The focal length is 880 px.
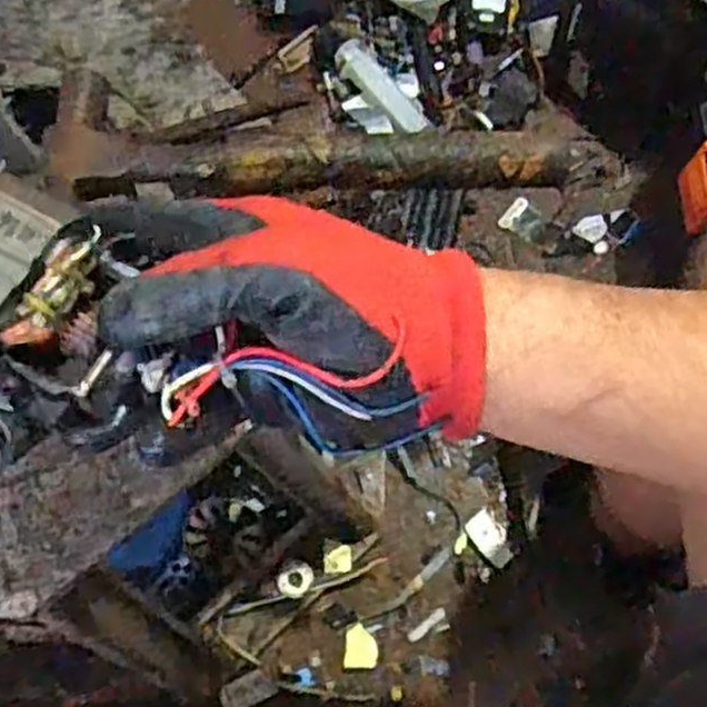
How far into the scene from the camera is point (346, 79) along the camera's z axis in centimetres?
92.1

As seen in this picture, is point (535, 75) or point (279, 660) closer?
point (279, 660)

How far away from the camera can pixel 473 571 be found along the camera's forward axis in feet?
2.617

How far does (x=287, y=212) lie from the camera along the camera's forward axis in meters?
0.320

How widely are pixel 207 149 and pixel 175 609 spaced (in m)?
0.417

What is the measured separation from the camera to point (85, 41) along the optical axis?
57.0 centimetres

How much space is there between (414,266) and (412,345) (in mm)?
27

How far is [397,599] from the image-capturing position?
31.20 inches

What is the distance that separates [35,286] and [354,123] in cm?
68.3

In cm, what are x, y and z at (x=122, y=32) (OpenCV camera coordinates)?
(-15.0, -20.8, 56.9)

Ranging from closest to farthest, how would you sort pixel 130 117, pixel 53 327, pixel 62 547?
pixel 53 327 → pixel 62 547 → pixel 130 117

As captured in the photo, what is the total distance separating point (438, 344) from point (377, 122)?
664mm

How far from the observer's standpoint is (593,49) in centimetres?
86.7

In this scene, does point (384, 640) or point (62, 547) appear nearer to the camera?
point (62, 547)

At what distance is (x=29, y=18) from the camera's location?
57.2 centimetres

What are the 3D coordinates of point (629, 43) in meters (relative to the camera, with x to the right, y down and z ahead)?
(0.266, -0.298, 0.839)

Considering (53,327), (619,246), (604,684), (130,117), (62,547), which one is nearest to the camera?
(53,327)

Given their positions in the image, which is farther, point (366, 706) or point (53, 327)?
point (366, 706)

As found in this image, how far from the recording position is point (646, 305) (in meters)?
0.298

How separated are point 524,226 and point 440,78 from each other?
19.1 centimetres

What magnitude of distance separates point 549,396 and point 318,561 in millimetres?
516

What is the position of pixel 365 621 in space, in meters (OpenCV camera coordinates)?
(0.010, 0.237, 0.784)

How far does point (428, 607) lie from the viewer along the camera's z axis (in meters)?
0.791
